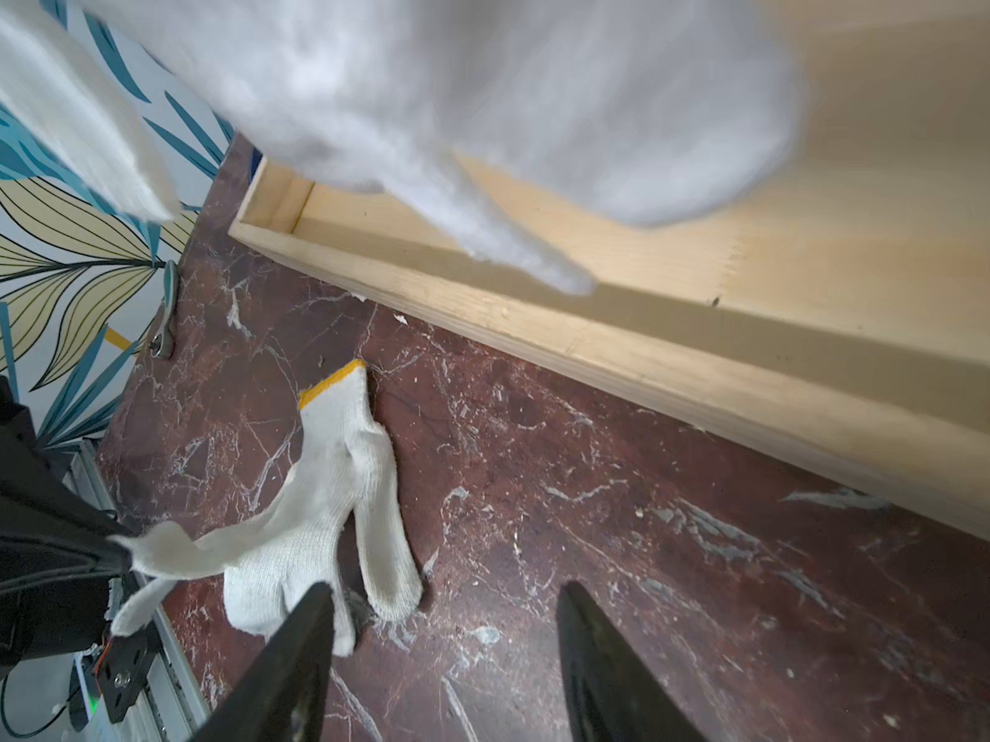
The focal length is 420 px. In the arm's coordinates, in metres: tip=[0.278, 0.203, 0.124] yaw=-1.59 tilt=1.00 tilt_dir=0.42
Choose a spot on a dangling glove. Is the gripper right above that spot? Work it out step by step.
Dangling glove: at (272, 554)
Spot straight below the gripper: (588, 583)
Gap right in the picture: about -0.155 m
Gap up in the picture: about 0.010 m
Picture right, in the arm's axes = (cos(yaw), sin(yaw)) = (cos(-1.59), sin(-1.59)) = (-0.019, -1.000)
Picture up, in the arm's axes = (-sin(yaw), cos(yaw)) = (1.000, -0.019)
Move = gap right * picture right + gap up * picture up = -0.155 * (-0.019, -1.000) + 0.010 * (1.000, -0.019) = (0.013, 0.155) m
New position = tip + move = (0.278, 0.203) + (0.013, 0.155) = (0.291, 0.358) m
Length of the move = sqrt(0.013^2 + 0.155^2) = 0.156 m
Lined up (within 0.02 m)? 0.156 >= 0.02, so no
